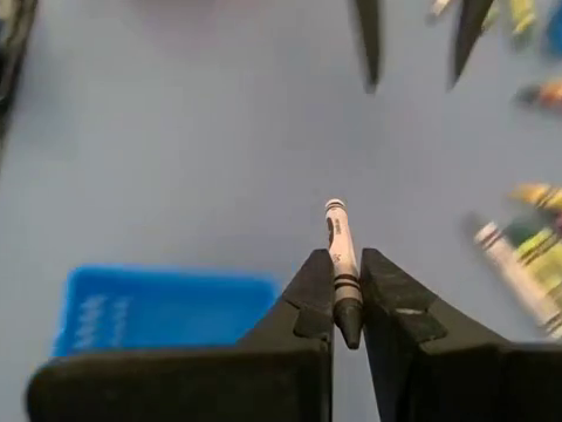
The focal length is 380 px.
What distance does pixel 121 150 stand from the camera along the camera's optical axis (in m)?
0.285

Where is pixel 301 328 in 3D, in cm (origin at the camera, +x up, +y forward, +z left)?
(-2.0, 6.4, -0.4)

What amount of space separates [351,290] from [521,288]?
0.609ft

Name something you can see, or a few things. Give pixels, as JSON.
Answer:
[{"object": "grey-white crayon", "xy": [338, 253]}]

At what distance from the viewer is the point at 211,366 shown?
1.39 inches

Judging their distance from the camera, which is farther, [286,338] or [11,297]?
[11,297]

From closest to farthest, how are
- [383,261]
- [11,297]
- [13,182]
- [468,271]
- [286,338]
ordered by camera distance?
[286,338]
[383,261]
[468,271]
[11,297]
[13,182]

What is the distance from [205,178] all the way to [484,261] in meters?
0.194

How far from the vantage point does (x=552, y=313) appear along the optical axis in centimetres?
22.2

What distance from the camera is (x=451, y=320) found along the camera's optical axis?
0.213 ft

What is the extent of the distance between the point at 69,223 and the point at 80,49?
0.461 ft

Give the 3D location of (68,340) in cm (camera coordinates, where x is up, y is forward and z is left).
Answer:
(-6.7, 20.4, 11.0)

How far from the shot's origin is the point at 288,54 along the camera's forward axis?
11.32 inches

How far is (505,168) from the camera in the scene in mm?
248

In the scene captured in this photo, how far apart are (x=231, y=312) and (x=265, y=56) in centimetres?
18.7

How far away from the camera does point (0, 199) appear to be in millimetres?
286

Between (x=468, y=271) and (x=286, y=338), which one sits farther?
(x=468, y=271)

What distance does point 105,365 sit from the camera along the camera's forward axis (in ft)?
0.118
